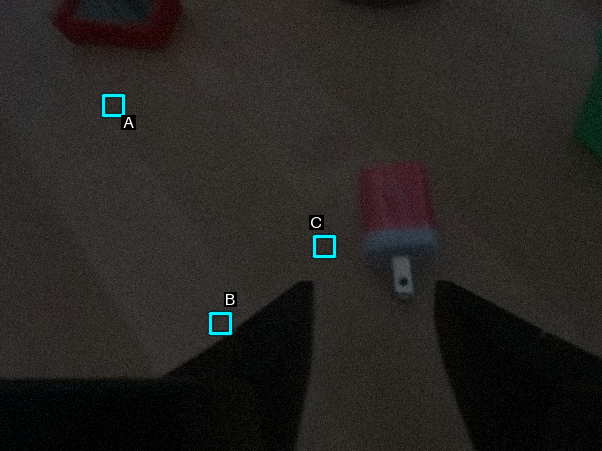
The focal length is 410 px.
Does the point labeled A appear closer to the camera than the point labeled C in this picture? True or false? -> false
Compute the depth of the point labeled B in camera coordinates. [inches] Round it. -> 7
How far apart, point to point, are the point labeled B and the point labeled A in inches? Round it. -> 5
